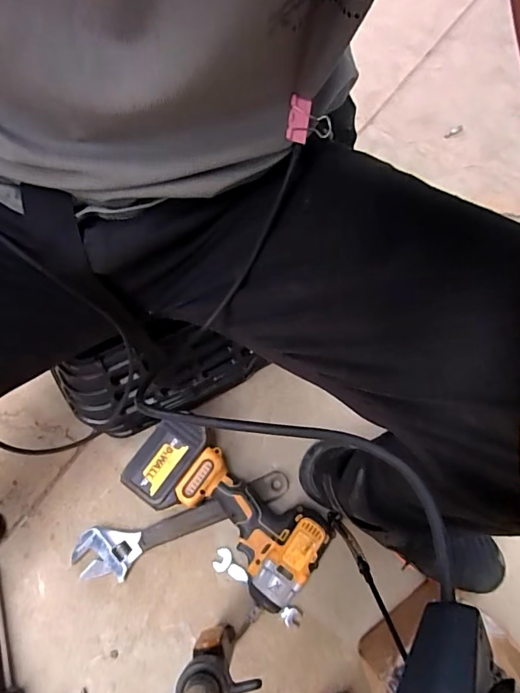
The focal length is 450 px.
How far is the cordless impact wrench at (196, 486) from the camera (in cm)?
57.6
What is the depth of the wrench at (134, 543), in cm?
59.9
